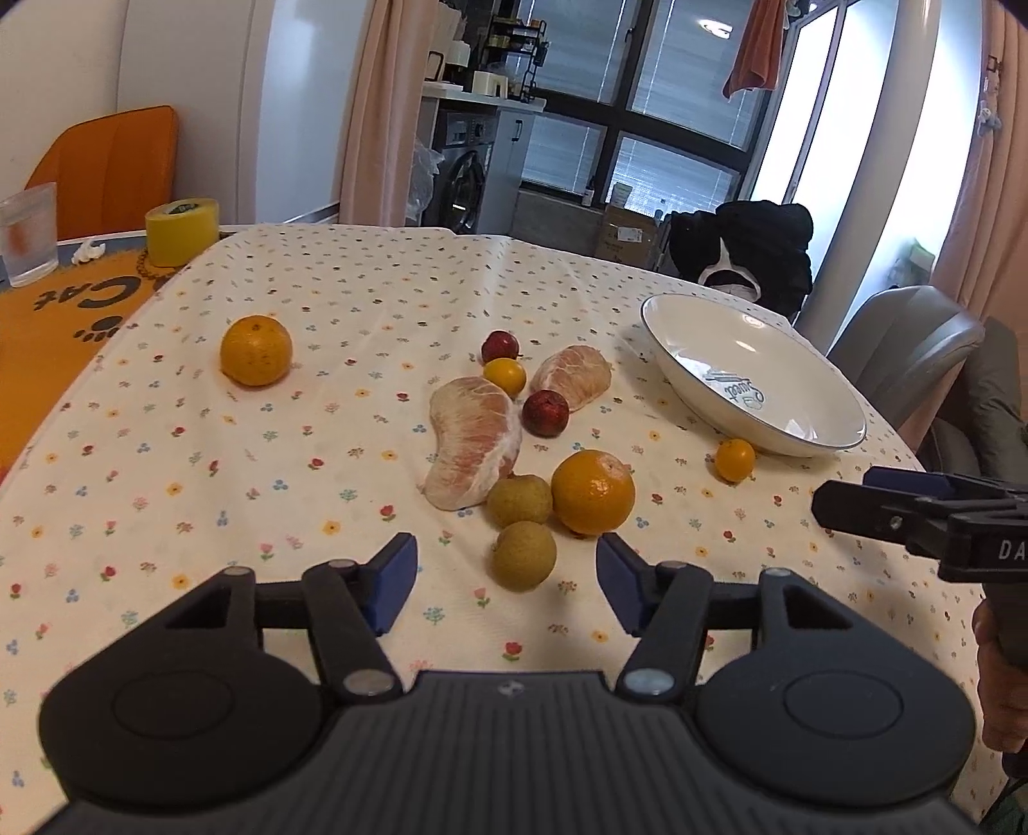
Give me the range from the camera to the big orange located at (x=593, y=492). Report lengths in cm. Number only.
20.1
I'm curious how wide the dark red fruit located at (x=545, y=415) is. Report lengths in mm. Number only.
27
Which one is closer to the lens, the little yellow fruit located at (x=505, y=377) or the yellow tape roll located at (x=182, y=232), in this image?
little yellow fruit
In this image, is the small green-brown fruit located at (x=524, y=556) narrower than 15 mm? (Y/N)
N.
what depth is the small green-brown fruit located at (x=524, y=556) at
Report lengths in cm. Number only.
18.0
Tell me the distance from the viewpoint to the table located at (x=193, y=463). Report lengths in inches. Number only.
7.6
